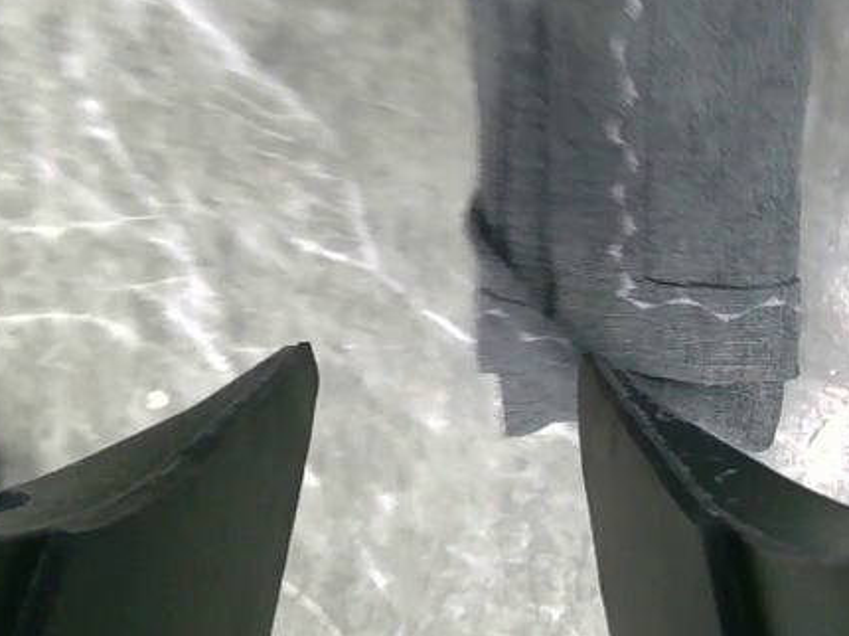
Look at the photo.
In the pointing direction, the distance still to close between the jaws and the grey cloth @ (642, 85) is 0.082 m.
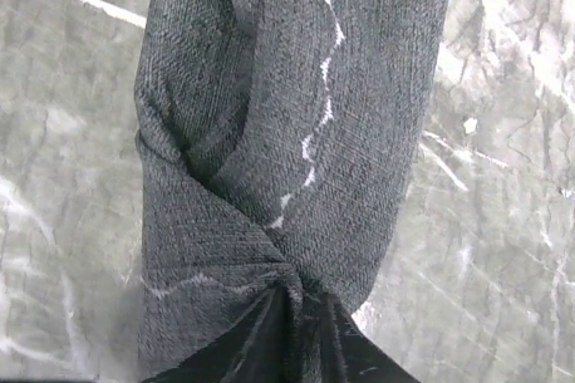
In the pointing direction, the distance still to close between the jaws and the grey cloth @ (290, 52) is 0.043 m.
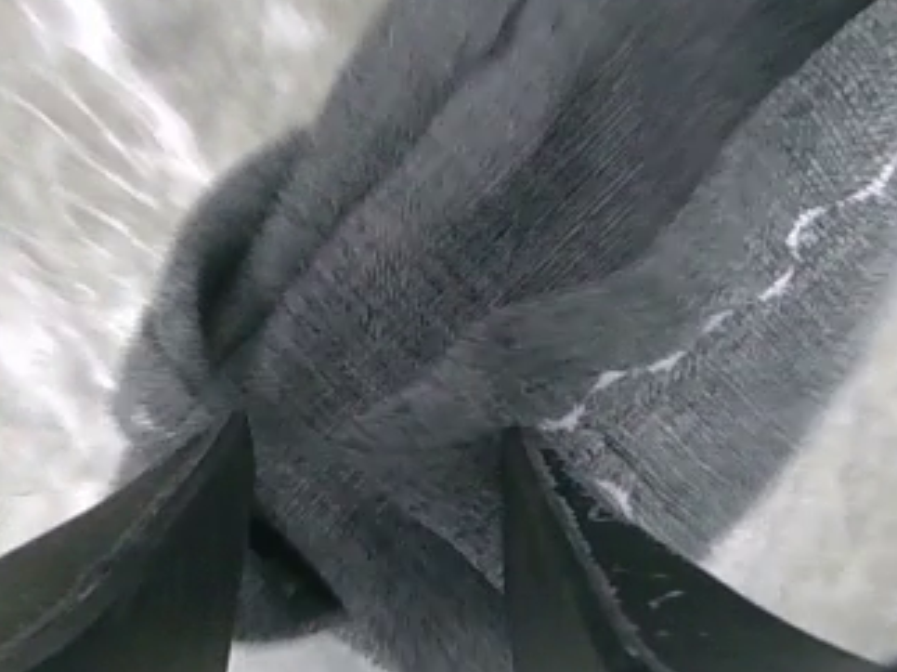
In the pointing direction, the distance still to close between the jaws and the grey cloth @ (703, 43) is 0.071 m.
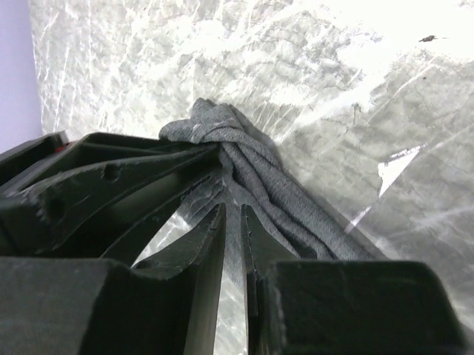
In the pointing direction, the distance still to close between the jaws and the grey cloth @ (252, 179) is 0.032 m.
